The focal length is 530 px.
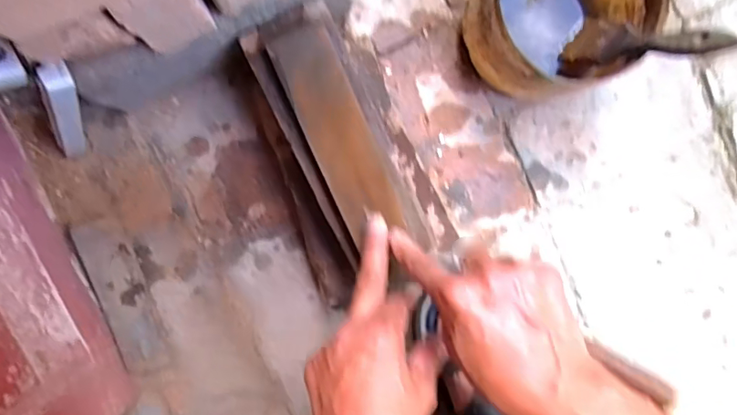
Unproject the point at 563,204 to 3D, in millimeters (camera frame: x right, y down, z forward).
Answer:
(216, -3, 592)

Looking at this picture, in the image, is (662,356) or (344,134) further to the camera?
(662,356)

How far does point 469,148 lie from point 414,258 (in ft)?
0.716

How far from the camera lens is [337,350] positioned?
1.230 feet

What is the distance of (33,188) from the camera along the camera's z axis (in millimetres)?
521

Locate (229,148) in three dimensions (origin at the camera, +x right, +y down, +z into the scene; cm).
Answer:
(-14.7, -6.2, 55.2)

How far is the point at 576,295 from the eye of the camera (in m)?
0.604

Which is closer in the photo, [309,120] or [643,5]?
[309,120]

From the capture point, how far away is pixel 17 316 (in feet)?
1.607

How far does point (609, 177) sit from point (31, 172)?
24.19 inches

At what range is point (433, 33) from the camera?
1.862ft

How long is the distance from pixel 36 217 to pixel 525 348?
1.520 feet

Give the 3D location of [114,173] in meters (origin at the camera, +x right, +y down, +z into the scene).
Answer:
(-0.264, -0.035, 0.541)

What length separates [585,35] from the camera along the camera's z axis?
0.529m

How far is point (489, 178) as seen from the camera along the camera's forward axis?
0.578m

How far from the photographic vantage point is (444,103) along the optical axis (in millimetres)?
568

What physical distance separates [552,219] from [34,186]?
21.56 inches

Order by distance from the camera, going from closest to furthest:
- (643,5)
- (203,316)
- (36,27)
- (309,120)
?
(36,27) → (309,120) → (643,5) → (203,316)

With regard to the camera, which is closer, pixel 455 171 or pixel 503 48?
pixel 503 48

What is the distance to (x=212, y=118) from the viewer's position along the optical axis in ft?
1.781

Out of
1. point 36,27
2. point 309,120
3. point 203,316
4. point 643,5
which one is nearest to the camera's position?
point 36,27

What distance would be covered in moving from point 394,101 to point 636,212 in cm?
30.2

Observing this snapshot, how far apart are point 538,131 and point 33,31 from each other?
47.6 cm
